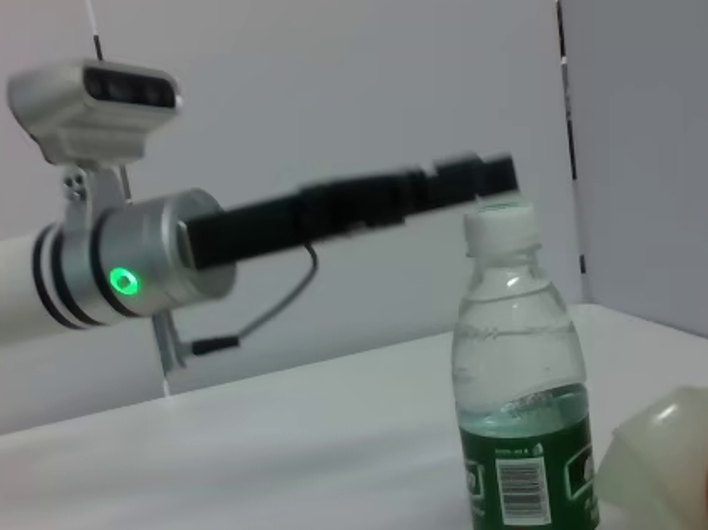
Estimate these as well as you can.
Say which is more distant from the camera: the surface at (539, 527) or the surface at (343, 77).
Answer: The surface at (343, 77).
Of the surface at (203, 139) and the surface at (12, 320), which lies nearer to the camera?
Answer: The surface at (12, 320).
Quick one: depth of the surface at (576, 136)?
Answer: About 93.1 cm.
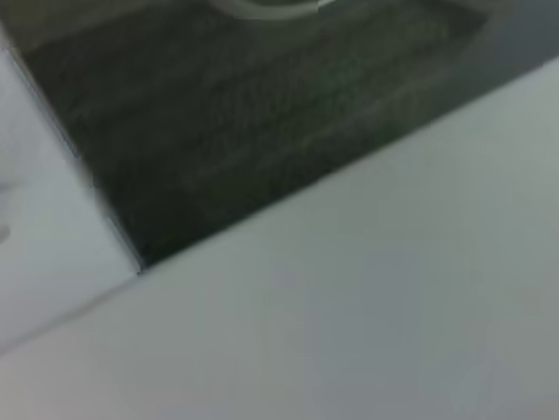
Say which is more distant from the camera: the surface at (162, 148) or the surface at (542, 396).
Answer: The surface at (162, 148).
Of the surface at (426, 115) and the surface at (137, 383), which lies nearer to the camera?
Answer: The surface at (137, 383).
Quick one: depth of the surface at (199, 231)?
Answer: About 106.7 cm.
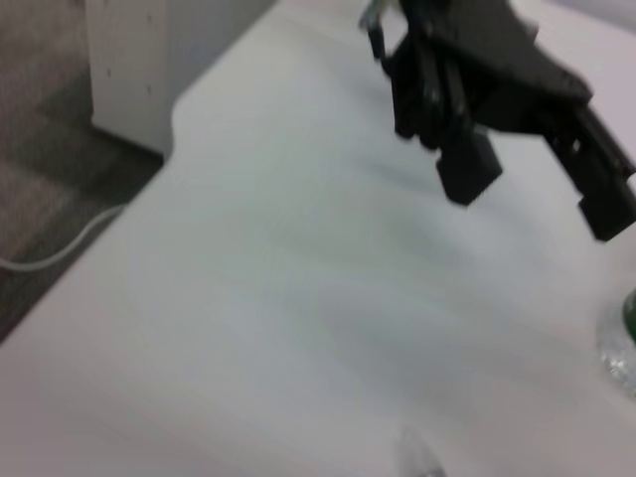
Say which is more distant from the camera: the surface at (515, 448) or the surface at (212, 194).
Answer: The surface at (212, 194).
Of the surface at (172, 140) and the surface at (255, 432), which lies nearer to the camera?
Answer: The surface at (255, 432).
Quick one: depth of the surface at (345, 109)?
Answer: About 42.1 cm.
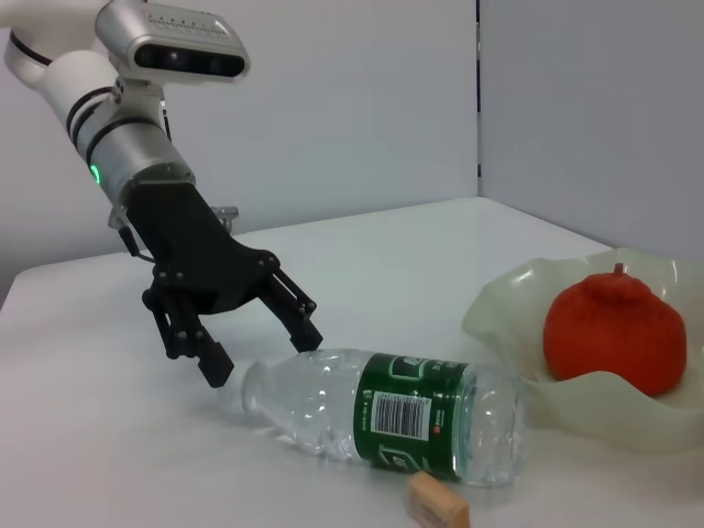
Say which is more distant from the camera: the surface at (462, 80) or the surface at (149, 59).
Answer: The surface at (462, 80).
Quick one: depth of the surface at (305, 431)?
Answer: About 38.1 cm.
